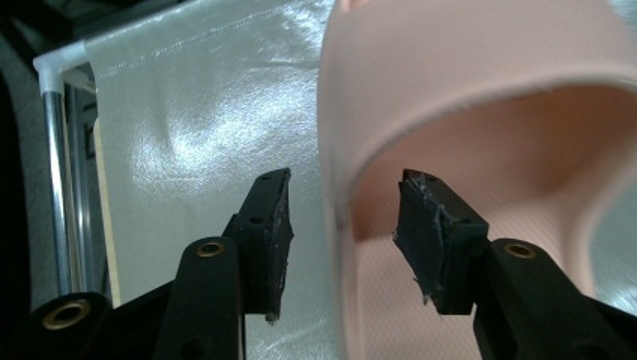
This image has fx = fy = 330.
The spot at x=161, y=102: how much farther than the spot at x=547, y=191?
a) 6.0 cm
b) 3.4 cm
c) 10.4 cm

b

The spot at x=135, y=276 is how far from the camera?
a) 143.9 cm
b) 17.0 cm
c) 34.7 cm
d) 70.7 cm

b

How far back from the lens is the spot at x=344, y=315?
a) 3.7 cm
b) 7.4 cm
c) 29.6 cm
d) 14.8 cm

d

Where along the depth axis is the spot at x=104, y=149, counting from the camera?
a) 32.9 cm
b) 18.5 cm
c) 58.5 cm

b

